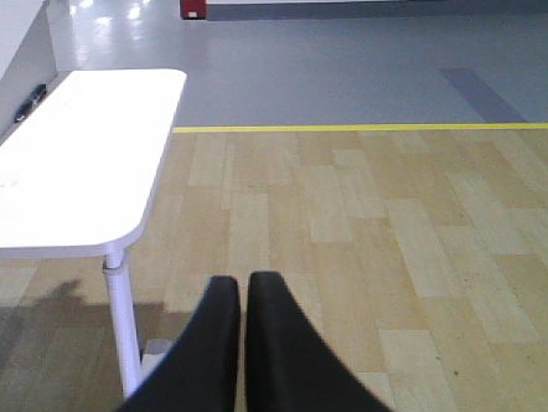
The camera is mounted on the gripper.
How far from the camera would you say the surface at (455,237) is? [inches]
Approximately 72.7 inches.
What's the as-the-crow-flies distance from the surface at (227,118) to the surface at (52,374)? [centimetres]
That's roughly 150.9 centimetres.
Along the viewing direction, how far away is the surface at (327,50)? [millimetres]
That's 3489 millimetres.
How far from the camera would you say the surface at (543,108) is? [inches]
It's roughly 107.4 inches from the lens.
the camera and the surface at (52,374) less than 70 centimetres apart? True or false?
False.
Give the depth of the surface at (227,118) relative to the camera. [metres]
2.637 metres or so.
